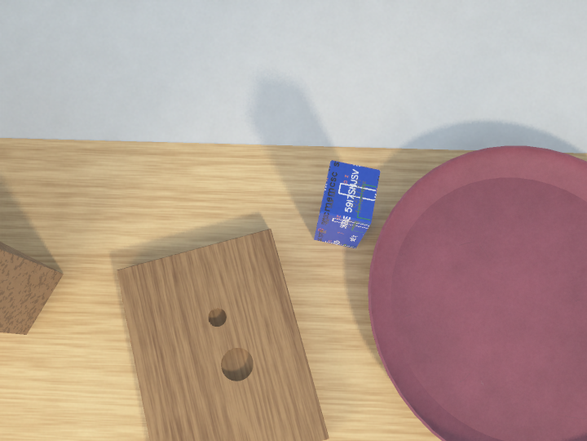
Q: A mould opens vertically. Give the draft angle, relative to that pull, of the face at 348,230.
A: Roughly 0 deg.
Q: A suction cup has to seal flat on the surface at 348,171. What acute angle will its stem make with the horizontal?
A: Roughly 90 deg.
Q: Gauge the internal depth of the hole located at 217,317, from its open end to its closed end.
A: Roughly 0.5 centimeters.
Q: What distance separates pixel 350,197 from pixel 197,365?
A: Roughly 14.2 centimeters.
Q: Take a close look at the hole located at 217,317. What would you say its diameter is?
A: Roughly 1.2 centimeters.
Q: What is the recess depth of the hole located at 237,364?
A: Roughly 0.6 centimeters.
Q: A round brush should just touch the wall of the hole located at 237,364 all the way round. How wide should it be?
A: Roughly 2.0 centimeters.
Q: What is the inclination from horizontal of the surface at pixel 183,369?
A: Roughly 0 deg.
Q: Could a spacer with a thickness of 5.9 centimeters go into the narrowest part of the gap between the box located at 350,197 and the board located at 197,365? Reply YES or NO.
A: NO.
